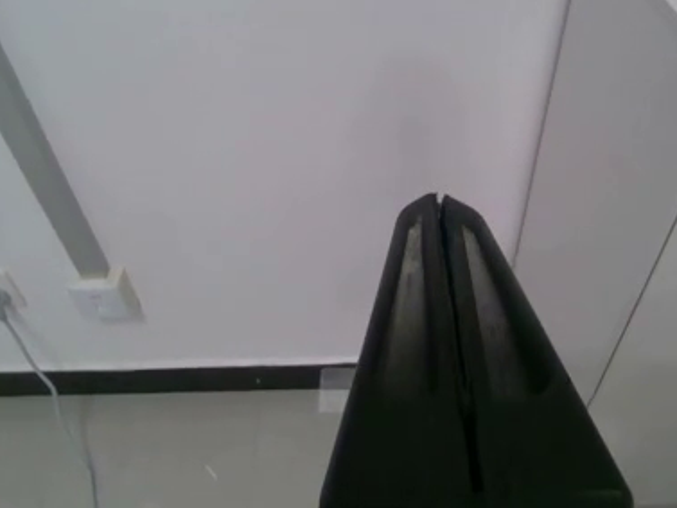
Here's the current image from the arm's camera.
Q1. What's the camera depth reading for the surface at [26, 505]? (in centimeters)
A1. Approximately 70.0 centimetres.

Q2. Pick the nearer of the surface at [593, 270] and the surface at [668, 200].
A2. the surface at [668, 200]

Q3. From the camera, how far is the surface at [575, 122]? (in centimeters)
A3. Maybe 39.6 centimetres.

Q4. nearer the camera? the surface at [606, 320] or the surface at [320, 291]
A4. The surface at [606, 320], it seems.

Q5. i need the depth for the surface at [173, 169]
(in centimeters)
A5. Roughly 51.7 centimetres from the viewpoint.

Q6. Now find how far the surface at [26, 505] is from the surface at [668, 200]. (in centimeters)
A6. It's about 74.1 centimetres.

